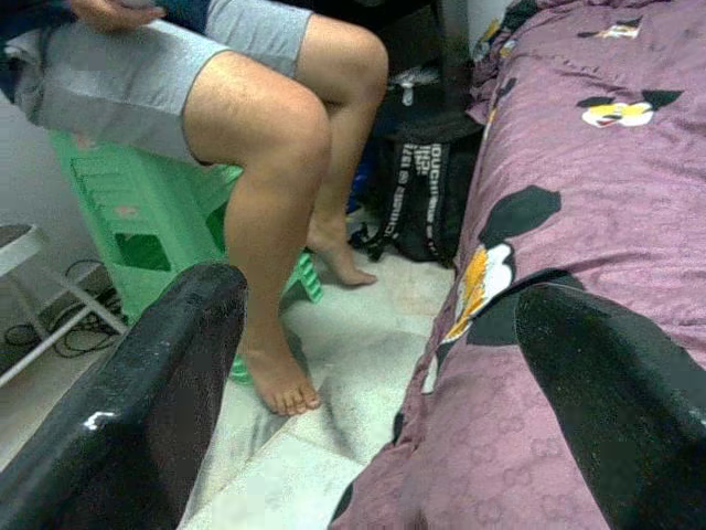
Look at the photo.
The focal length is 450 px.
Q: How far away does the surface at (194, 329) sit from the point where this was shot? Use millimeters. No need to be exact.
A: 71 mm.
Q: From where this photo was taken, how far away is the surface at (20, 72)? Use millimeters. No need to be exact.
A: 573 mm.
Q: Locate a green plastic stool and estimate the distance from the camera (millimeters). If something is missing from the image, reply "n/a".
A: (142, 211), 765 mm
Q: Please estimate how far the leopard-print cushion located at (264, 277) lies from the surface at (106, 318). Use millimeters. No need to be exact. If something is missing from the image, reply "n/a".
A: n/a
